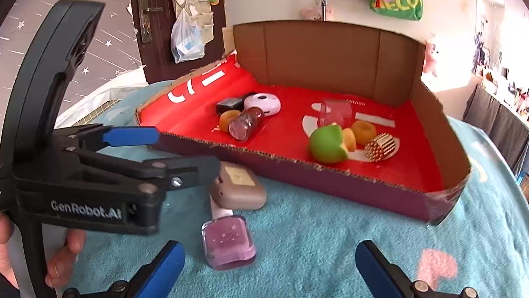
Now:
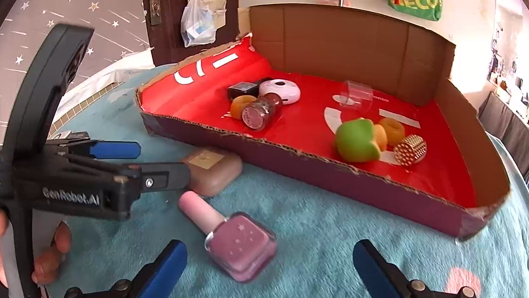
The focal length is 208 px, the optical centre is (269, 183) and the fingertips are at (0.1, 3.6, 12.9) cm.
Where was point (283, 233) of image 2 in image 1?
[264, 224]
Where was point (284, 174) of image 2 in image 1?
[265, 176]
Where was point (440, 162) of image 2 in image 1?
[412, 156]
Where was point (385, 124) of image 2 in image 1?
[355, 127]
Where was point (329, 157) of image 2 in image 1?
[304, 159]
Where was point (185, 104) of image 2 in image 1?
[179, 121]
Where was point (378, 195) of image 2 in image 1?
[349, 188]
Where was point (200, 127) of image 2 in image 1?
[193, 141]
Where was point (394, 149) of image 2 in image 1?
[365, 148]
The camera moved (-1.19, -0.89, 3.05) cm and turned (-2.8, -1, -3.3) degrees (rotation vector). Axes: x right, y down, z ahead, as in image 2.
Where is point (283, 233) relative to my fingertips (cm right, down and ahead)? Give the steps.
Match in image 1: (264, 224)
Lens distortion: small
Corrected for the turn = (264, 224) rotated by (2.8, 1, 3.3) degrees = (266, 213)
Parallax in y = 213 - 233 = -20 px
Pixels from centre = 213 - 183 = 30 px
Depth = (focal length * move down - pixels from centre * move ahead) / parallax = (208 * (-0.89) - 30 * 3.05) / (-20) = (-185.12 - 91.5) / (-20) = -276.62 / (-20) = 13.8 cm
Right of the camera = (x - centre x) * depth / focal length = (283 - 269) * 13.8 / 208 = 0.9 cm
Down from the camera = (y - centre y) * depth / focal length = (233 - 183) * 13.8 / 208 = 3.3 cm
From the fingertips = (right, down, depth) - fingertips = (0.9, 3.3, 13.8) - (0.1, 3.6, 12.9) = (0.8, -0.3, 0.9) cm
Is that point where the fingertips would close? maybe
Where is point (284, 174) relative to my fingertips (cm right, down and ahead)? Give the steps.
Match in image 1: (265, 176)
Lens distortion: small
Corrected for the turn = (265, 176) rotated by (2.8, 1, 3.3) degrees = (269, 166)
Parallax in x = 269 - 284 = -15 px
Pixels from centre = 269 - 269 = 0 px
Depth = (focal length * move right - pixels from centre * move ahead) / parallax = (208 * (-1.19) - 0 * 3.05) / (-15) = (-247.52 - 0) / (-15) = -247.52 / (-15) = 16.5 cm
Right of the camera = (x - centre x) * depth / focal length = (284 - 269) * 16.5 / 208 = 1.2 cm
Down from the camera = (y - centre y) * depth / focal length = (174 - 183) * 16.5 / 208 = -0.7 cm
From the fingertips = (right, down, depth) - fingertips = (1.2, -0.7, 16.5) - (0.1, 3.6, 12.9) = (1.1, -4.3, 3.6) cm
Is that point where the fingertips would close? no
